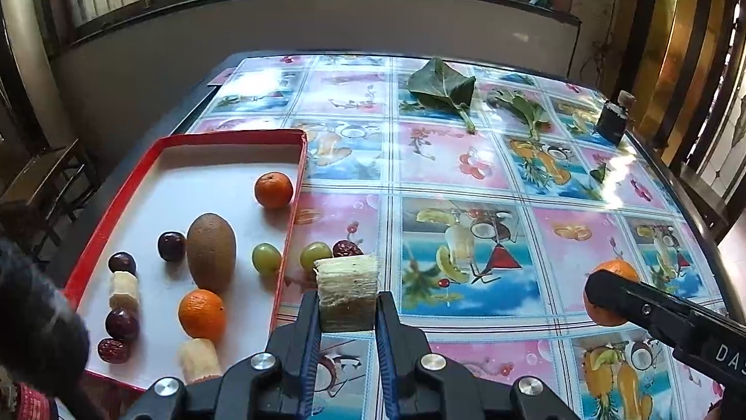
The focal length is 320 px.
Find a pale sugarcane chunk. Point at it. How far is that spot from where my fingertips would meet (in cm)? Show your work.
Where the fingertips would meet: at (347, 300), depth ≈ 13.1 cm
Pale sugarcane chunk: at (347, 288), depth ≈ 11.3 cm
Forward = object depth − fingertip depth = 11.3 − 13.1 = -1.8 cm
Right of the fingertips ≈ 0.0 cm
Down from the fingertips ≈ -0.9 cm
Total distance = √(forward² + right² + down²) = √((-1.8)² + 0.0² + (-0.9)²) = 2.0 cm
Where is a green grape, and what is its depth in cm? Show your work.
Location: (266, 258)
Edge pixels: (266, 243), (266, 277)
Size in pixels = 277 − 243 = 34 px
Physical size ≈ 2.6 cm
Depth = focal length × physical size / size in pixels = 320 × 2.6 / 34 = 24.5 cm
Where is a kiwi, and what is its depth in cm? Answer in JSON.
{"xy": [211, 251], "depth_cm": 21.5}
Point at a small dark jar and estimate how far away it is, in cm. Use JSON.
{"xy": [614, 122], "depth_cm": 38.4}
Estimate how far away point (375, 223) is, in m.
0.287
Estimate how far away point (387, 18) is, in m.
1.067
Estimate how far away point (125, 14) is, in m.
1.072
